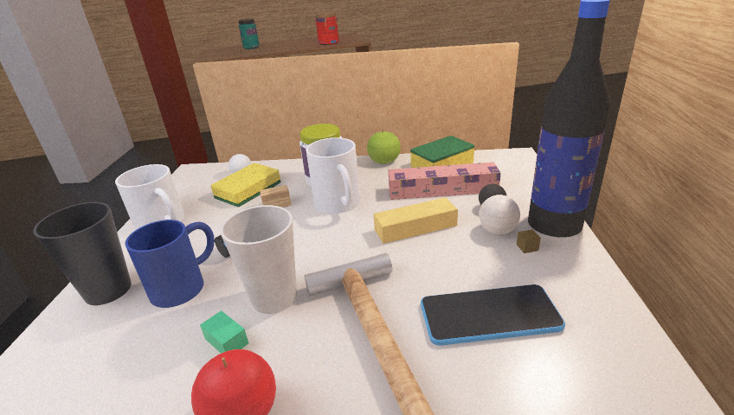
The distance from the camera to the point at (313, 255) is 61.8 centimeters.
The distance from the camera to the phone at (490, 315) is 48.5 centimeters.
The distance from the camera to the ball at (238, 162) is 82.9 centimeters.
The distance from the camera to the cup at (263, 258) is 47.0 centimeters.
The distance from the camera to the point at (355, 315) is 51.1 centimeters.
The distance from the camera to the point at (524, 194) is 72.3 centimeters.
